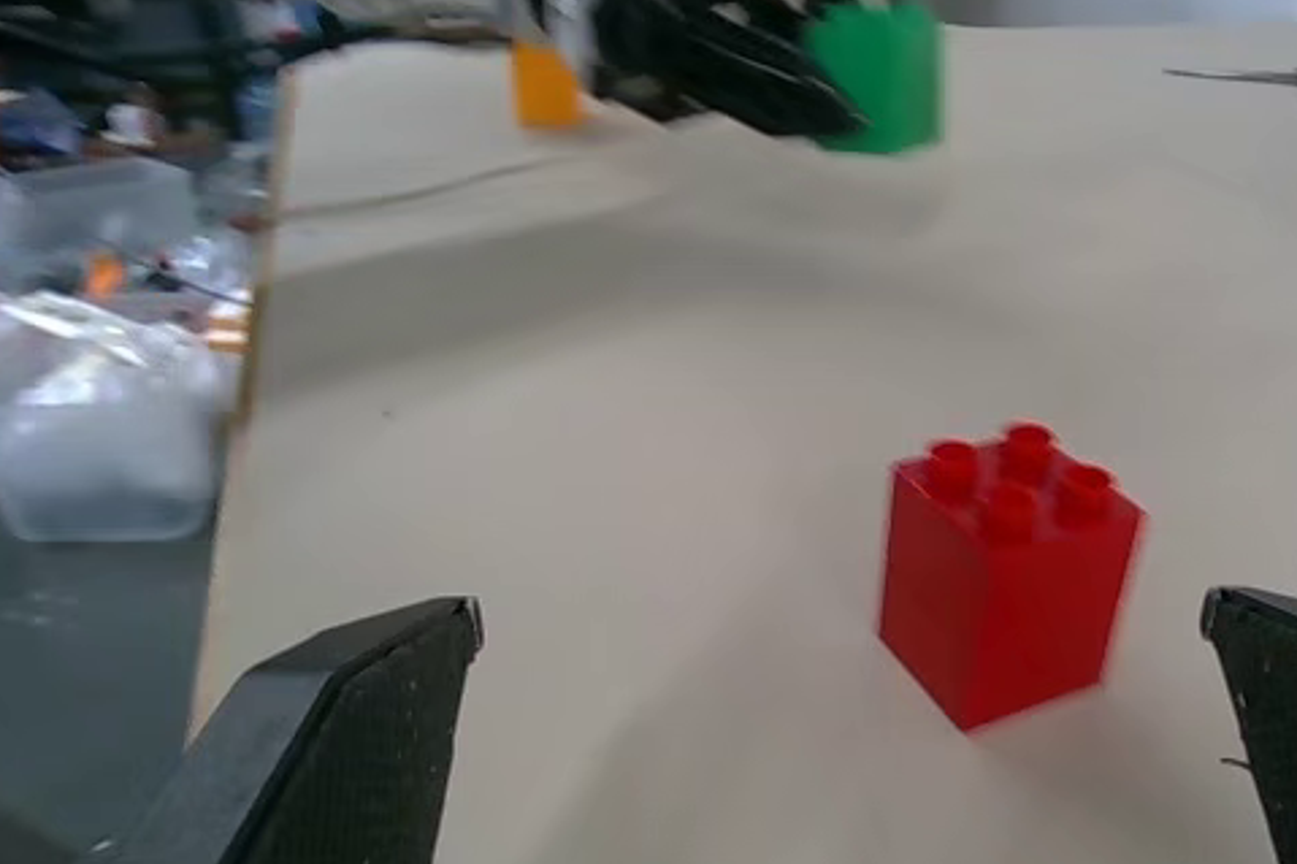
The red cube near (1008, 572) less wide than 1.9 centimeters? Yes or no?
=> no
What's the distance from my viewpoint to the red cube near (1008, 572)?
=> about 16.3 centimeters
